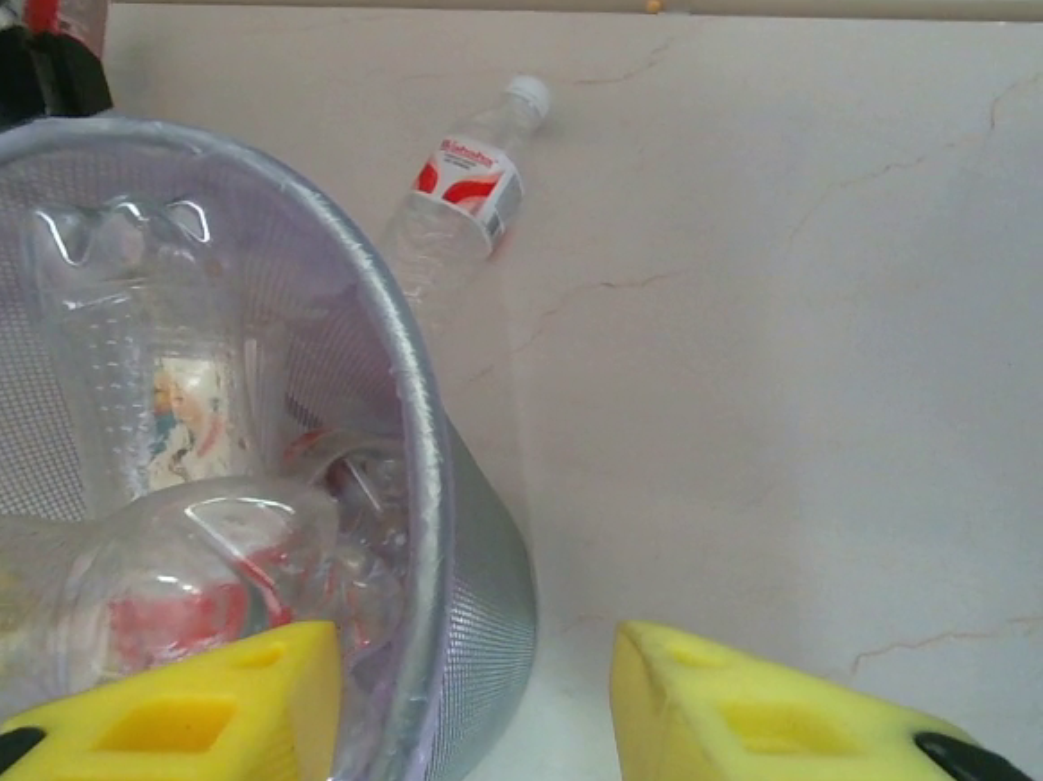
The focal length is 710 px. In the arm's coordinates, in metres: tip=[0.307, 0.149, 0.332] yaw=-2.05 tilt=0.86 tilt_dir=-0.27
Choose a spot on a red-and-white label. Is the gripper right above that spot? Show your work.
Red-and-white label: at (466, 190)
Where the gripper would land: (608, 671)
Gap right in the picture ≈ -0.066 m
Gap up in the picture ≈ 0.280 m
Picture right, in the arm's axes = (cos(yaw), sin(yaw)) = (cos(-2.05), sin(-2.05)) = (-0.461, -0.887)
Picture up, in the arm's axes = (-sin(yaw), cos(yaw)) = (0.887, -0.461)
Move = gap right · picture right + gap up · picture up = -0.066 · (-0.461, -0.887) + 0.280 · (0.887, -0.461) = (0.279, -0.071) m
Target = tip + move = (0.307, 0.149) + (0.279, -0.071) = (0.586, 0.078) m
Distance to move = √(0.279² + (-0.071)²) = 0.288 m
Lined up (within 0.02 m)? 0.288 ≥ 0.02, so no
